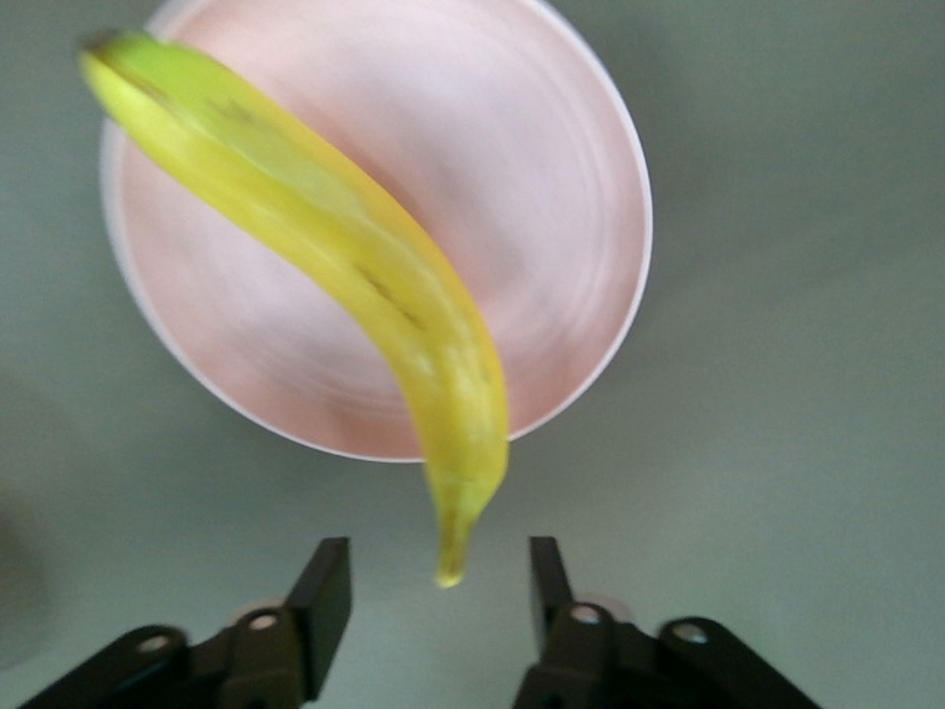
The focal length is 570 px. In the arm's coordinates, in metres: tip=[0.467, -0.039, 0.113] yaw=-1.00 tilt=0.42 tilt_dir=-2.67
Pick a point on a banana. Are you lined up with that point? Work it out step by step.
Banana: pixel (201, 121)
Going straight down, the gripper lands at: (452, 429)
Error right in the image ≈ -0.067 m
Error up in the image ≈ 0.111 m
Image right, in the arm's axes = (cos(yaw), sin(yaw)) = (cos(-1.00), sin(-1.00)) = (0.540, -0.841)
Image up, in the arm's axes = (-sin(yaw), cos(yaw)) = (0.841, 0.540)
Move = error right × image right + error up × image up = -0.067 × (0.540, -0.841) + 0.111 × (0.841, 0.540) = (0.057, 0.116) m
Goal = tip + move = (0.467, -0.039) + (0.057, 0.116) = (0.524, 0.077) m
Distance to move = √(0.057² + 0.116²) = 0.129 m
Lined up (within 0.02 m)? 0.129 ≥ 0.02, so no
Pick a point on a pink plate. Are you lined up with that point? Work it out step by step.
Pink plate: pixel (477, 107)
Going straight down, the gripper lands at: (452, 429)
Error right in the image ≈ 0.010 m
Error up in the image ≈ 0.108 m
Image right, in the arm's axes = (cos(yaw), sin(yaw)) = (cos(-1.00), sin(-1.00)) = (0.540, -0.841)
Image up, in the arm's axes = (-sin(yaw), cos(yaw)) = (0.841, 0.540)
Move = error right × image right + error up × image up = 0.010 × (0.540, -0.841) + 0.108 × (0.841, 0.540) = (0.096, 0.050) m
Goal = tip + move = (0.467, -0.039) + (0.096, 0.050) = (0.563, 0.011) m
Distance to move = √(0.096² + 0.050²) = 0.108 m
Lined up (within 0.02 m)? 0.108 ≥ 0.02, so no
